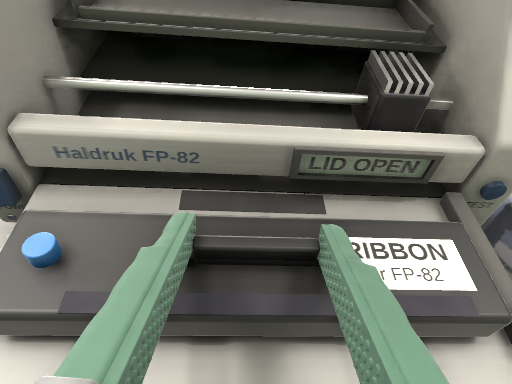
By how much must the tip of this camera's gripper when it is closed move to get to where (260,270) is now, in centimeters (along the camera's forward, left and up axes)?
(-0.1, -0.2, -1.8)

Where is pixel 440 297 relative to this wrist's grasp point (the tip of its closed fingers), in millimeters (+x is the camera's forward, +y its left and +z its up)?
(-4, -88, -30)

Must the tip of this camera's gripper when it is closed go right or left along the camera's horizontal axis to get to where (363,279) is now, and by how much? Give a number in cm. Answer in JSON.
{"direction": "right", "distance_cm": 3.7}

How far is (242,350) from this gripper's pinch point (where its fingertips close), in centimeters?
5.8

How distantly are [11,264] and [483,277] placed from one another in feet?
0.76

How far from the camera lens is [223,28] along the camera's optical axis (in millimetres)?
249

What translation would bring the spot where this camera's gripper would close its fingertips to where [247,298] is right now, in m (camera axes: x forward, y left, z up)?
(-0.012, 0.005, -0.028)

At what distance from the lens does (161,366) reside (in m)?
0.16

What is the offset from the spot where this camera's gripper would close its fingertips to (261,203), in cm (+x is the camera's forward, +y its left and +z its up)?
(6.6, -0.3, 1.3)

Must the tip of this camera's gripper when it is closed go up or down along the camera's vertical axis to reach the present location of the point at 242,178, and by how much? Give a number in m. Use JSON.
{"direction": "up", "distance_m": 0.031}

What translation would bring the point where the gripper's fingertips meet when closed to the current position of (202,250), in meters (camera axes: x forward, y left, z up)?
(-0.012, 0.025, -0.006)

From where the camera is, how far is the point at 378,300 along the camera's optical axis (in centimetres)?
10.7

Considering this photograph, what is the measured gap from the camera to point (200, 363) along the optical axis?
162 mm

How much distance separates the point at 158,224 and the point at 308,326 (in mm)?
91

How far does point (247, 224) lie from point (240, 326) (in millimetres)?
53

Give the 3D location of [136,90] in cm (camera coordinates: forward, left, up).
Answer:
(23.7, 8.4, 7.1)

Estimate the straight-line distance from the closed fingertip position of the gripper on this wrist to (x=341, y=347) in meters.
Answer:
0.07

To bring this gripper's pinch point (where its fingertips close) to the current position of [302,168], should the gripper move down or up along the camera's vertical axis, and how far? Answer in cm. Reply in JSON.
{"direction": "up", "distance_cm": 3.6}

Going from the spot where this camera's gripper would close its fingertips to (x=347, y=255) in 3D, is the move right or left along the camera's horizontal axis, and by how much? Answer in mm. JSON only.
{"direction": "right", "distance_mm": 36}

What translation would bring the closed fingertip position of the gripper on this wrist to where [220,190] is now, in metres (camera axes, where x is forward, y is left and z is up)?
(0.073, 0.026, 0.022)
